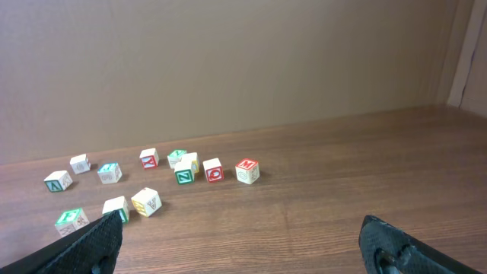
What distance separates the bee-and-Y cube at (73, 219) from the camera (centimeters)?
36.0 centimeters
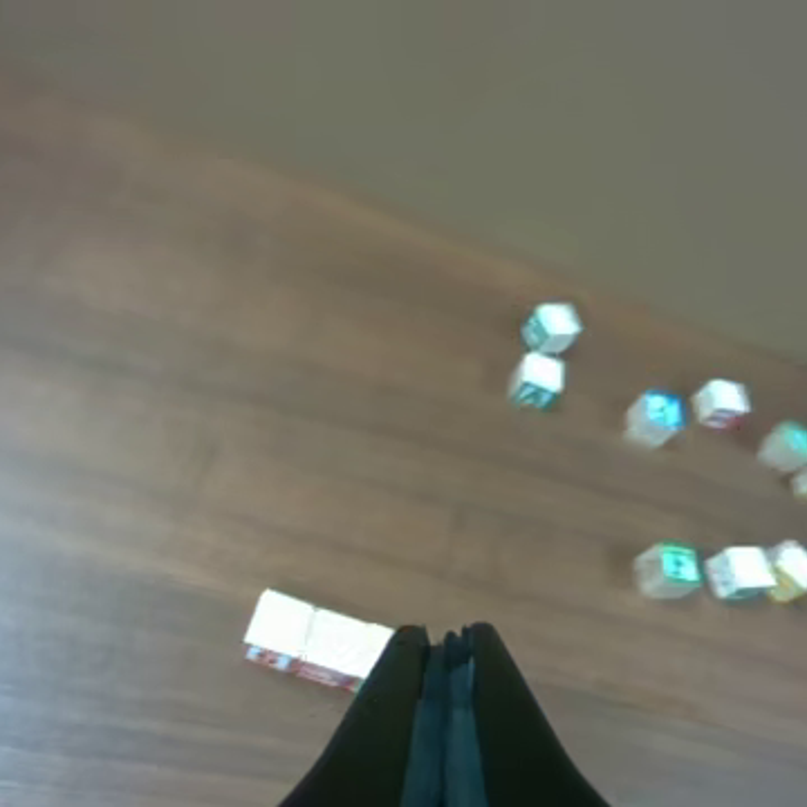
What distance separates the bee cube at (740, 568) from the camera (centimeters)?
52.5 centimeters
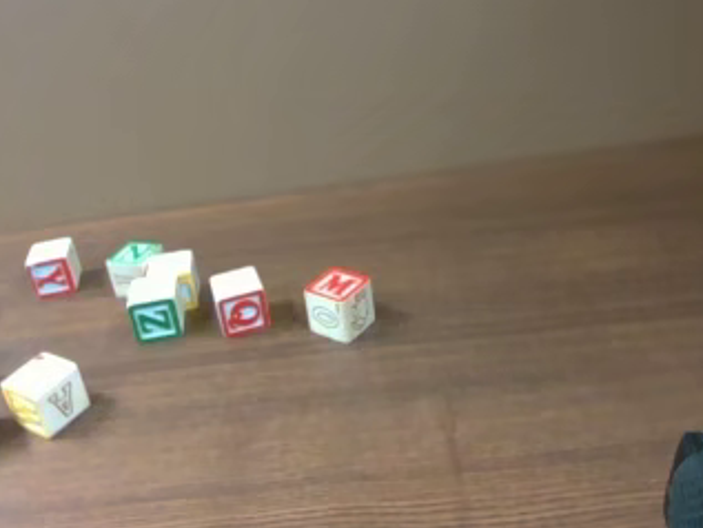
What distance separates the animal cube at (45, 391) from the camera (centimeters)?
38.1 centimeters
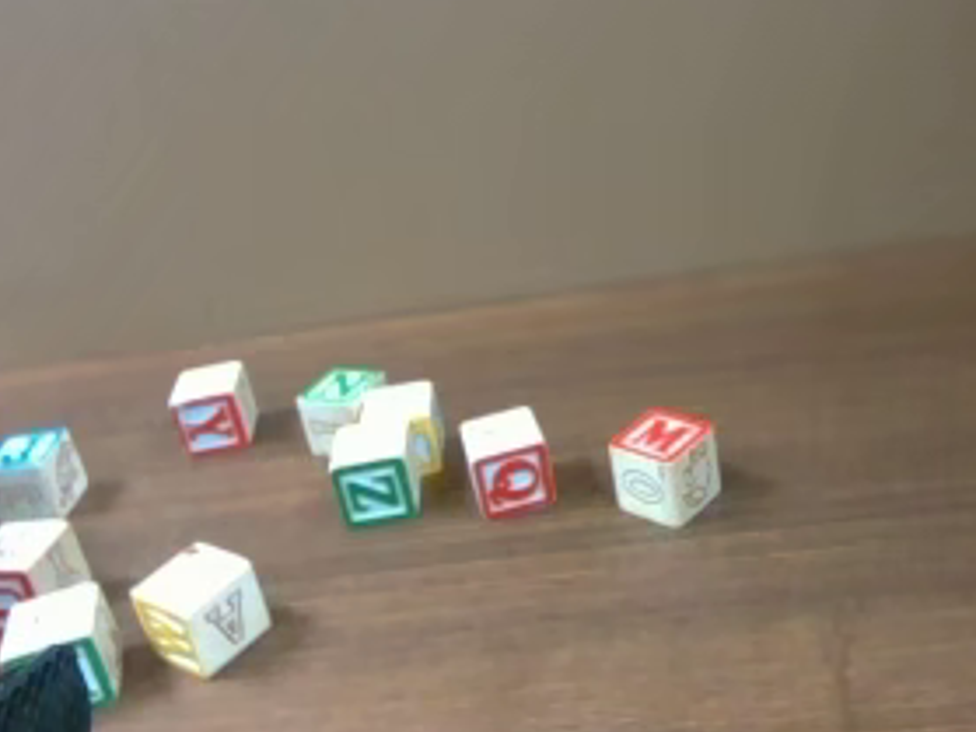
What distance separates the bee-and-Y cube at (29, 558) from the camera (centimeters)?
41.5 centimeters
